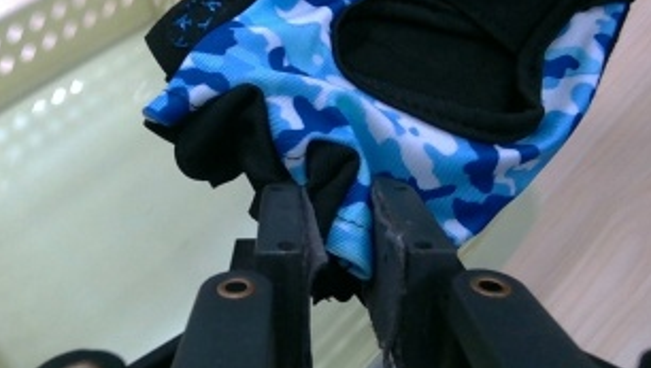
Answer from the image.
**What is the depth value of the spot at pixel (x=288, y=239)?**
approx. 7.2 cm

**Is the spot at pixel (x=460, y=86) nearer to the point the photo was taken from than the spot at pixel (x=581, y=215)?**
yes

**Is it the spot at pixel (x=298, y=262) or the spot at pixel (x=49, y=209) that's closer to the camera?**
the spot at pixel (x=298, y=262)

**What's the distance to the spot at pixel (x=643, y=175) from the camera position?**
approx. 28.0 cm

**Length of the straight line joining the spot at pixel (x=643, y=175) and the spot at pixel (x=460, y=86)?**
approx. 21.9 cm

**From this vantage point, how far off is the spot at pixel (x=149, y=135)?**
approx. 27.8 cm

